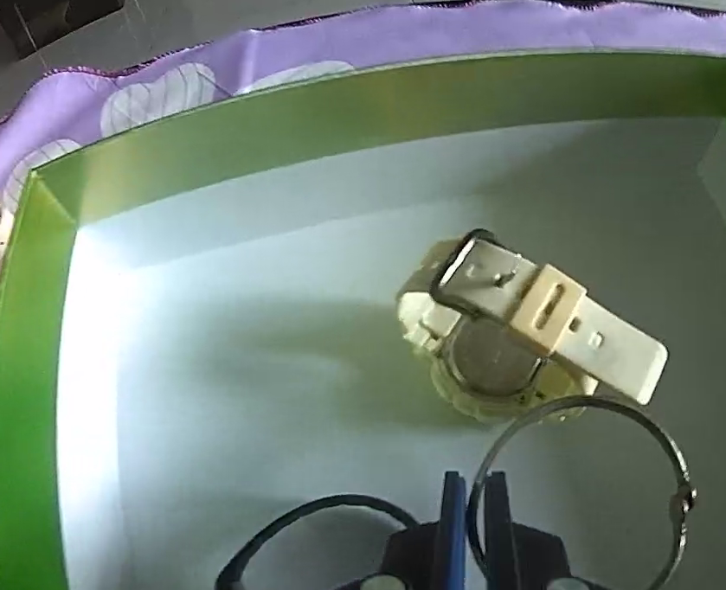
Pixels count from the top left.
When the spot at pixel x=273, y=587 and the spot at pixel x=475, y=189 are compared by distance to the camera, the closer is the spot at pixel x=273, y=587.
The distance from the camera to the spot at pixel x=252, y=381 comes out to 18.6 centimetres.
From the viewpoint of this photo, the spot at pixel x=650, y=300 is 18.3 centimetres away.
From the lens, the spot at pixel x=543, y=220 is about 20.4 centimetres away.
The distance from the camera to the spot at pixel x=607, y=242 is 19.7 centimetres.
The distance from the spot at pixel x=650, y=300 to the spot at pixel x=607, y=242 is 3.0 centimetres.
